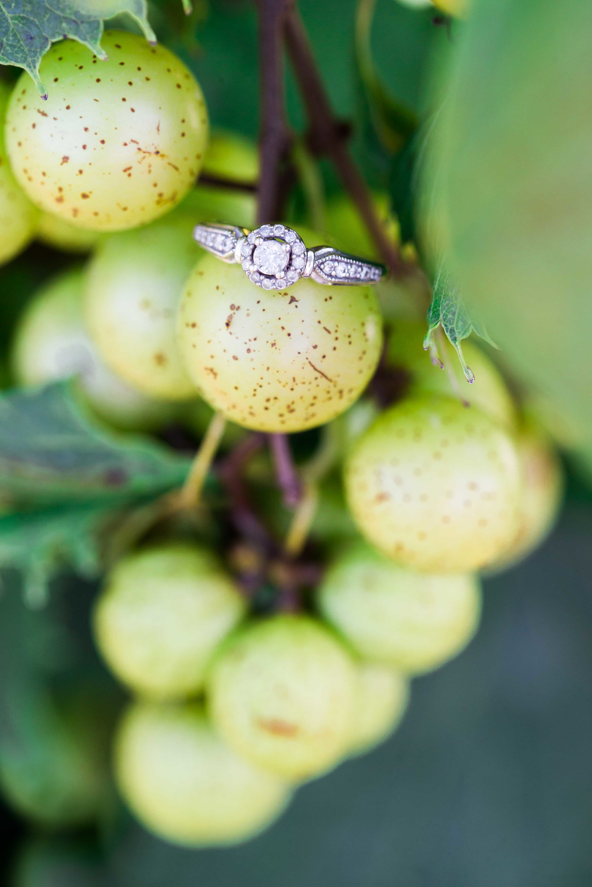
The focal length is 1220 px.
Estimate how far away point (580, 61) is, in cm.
9.5
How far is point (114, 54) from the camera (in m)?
0.133
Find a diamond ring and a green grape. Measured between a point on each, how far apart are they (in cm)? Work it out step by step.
Diamond ring: pixel (284, 256), depth ≈ 12.7 cm
Green grape: pixel (276, 347), depth ≈ 13.1 cm
Gap across the image ≈ 0.9 cm
Depth gap = 13.1 − 12.7 = 0.4 cm
Total distance = √(gap across the image² + depth gap²) = √(0.9² + 0.4²) = 1.0 cm
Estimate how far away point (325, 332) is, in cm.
13.2
